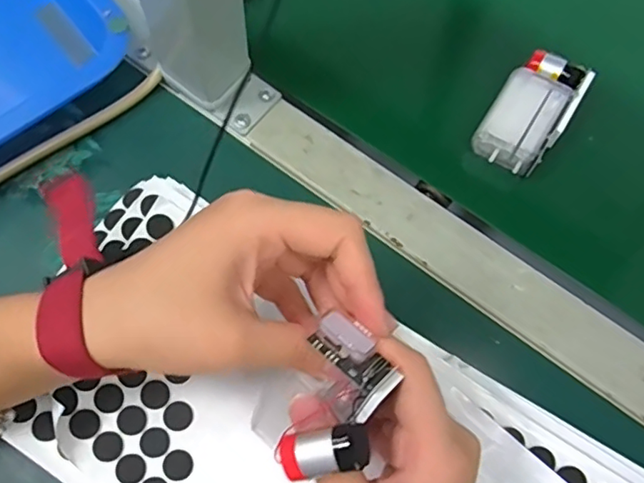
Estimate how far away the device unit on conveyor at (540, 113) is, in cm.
34.4
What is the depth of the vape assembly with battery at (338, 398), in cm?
20.6
